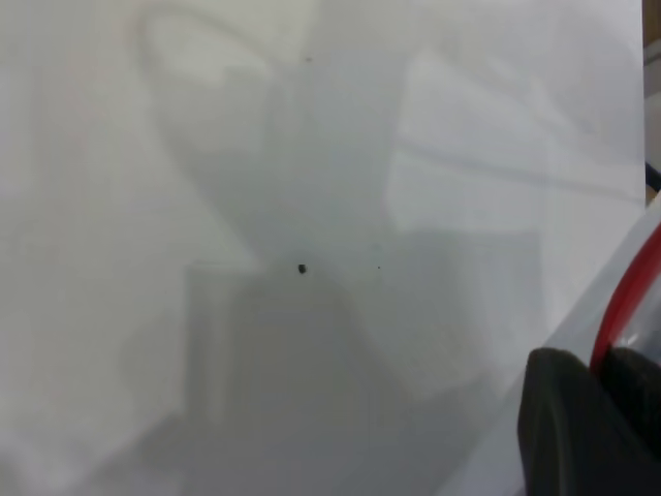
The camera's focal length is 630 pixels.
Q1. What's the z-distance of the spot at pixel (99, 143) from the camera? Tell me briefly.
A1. The depth of the spot at pixel (99, 143) is 25.5 cm.

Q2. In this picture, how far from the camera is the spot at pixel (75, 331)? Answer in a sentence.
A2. The estimated depth of the spot at pixel (75, 331) from the camera is 23.0 cm.

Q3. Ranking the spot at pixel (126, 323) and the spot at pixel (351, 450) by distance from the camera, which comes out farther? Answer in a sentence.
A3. In terms of distance to the camera, between the spot at pixel (126, 323) and the spot at pixel (351, 450) the larger belongs to the spot at pixel (351, 450).

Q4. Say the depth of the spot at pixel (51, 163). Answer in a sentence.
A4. The spot at pixel (51, 163) is at a depth of 24.1 cm.

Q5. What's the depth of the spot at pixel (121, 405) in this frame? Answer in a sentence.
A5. The camera is separated from the spot at pixel (121, 405) by 23.2 cm.

